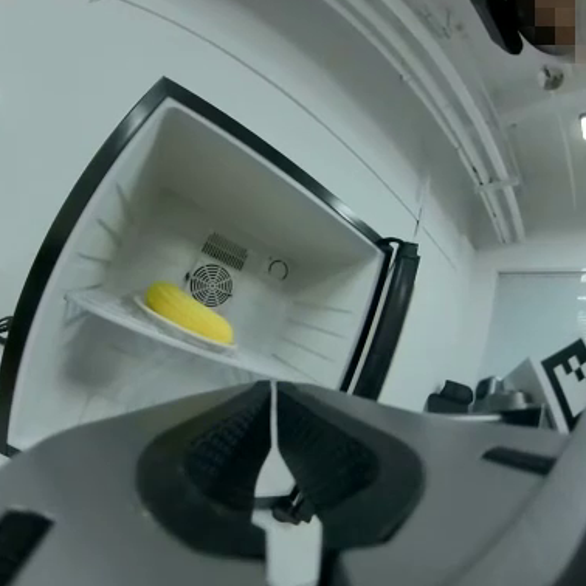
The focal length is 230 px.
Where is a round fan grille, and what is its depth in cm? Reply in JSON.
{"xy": [210, 281], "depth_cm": 43.1}
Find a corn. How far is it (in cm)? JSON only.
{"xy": [165, 296], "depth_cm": 29.3}
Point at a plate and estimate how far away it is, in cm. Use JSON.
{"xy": [200, 341], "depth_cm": 26.6}
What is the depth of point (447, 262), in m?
1.81
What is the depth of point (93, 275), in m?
0.26
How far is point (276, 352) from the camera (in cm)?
46.3
